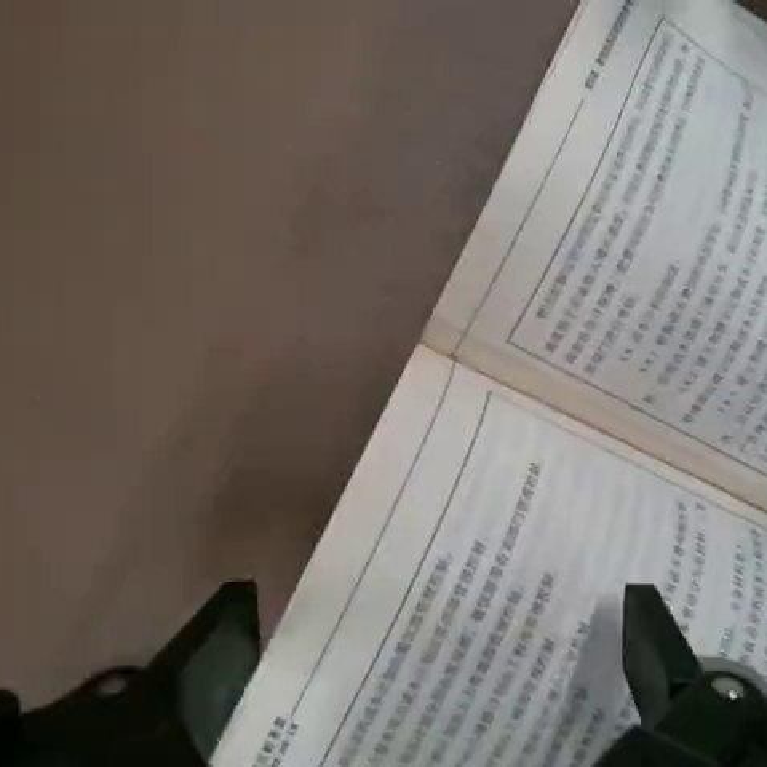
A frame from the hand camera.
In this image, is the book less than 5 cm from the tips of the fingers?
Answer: No
